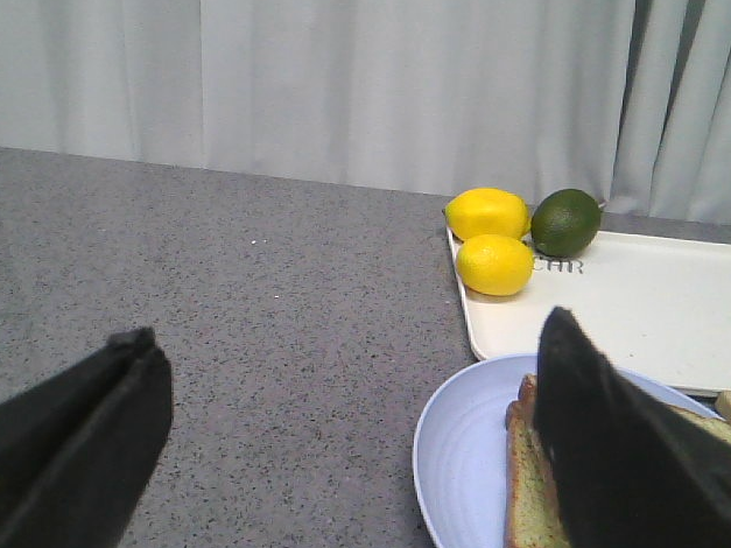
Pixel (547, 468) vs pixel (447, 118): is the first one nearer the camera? Yep
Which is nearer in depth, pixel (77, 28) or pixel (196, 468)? Looks like pixel (196, 468).
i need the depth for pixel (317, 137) About 0.719 m.
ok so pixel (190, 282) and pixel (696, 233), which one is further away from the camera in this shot Pixel (696, 233), it's more distant.
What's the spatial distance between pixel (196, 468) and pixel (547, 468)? 0.206 m
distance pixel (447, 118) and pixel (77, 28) Looks like 0.452 m.
